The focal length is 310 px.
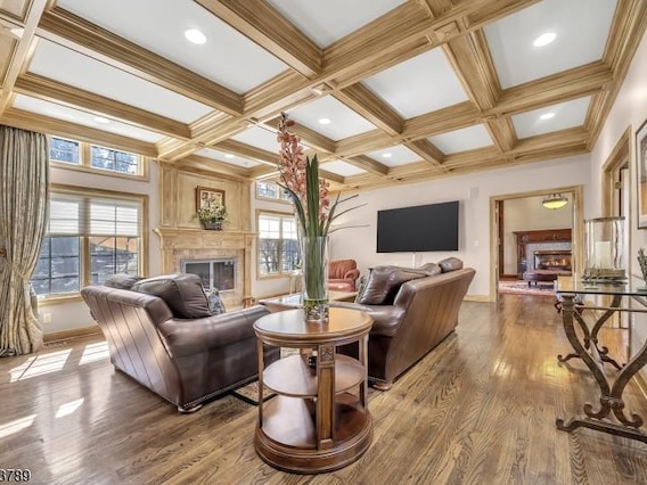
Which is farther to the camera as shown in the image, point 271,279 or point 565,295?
point 271,279

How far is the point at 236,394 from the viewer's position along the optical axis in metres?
2.29

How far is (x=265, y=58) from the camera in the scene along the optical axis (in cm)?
274

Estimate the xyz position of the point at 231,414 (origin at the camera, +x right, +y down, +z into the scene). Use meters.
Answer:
(-0.60, 1.13, 2.02)

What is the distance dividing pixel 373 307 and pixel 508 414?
3.63 ft

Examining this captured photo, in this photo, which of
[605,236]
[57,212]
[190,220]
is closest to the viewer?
[605,236]

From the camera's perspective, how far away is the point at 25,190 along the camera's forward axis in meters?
3.69

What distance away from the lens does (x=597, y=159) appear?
4.26 meters

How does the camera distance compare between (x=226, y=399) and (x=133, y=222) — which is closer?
(x=226, y=399)

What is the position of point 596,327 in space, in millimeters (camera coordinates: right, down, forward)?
(2374, 737, 2568)

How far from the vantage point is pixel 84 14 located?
87.5 inches

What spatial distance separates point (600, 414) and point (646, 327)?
3.32ft

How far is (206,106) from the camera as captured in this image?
362 cm

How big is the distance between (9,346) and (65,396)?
5.96 ft

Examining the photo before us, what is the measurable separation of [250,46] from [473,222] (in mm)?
5200

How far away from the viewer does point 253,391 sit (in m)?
2.34

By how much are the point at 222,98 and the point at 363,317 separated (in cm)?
279

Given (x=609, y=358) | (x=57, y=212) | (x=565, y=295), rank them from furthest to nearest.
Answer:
1. (x=57, y=212)
2. (x=609, y=358)
3. (x=565, y=295)

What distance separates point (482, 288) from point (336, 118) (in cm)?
429

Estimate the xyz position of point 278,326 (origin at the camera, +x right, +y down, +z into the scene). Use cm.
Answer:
(-24, 45, 164)

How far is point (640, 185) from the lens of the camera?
7.26 ft

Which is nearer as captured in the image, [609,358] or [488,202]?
[609,358]

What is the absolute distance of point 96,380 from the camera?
2655 millimetres
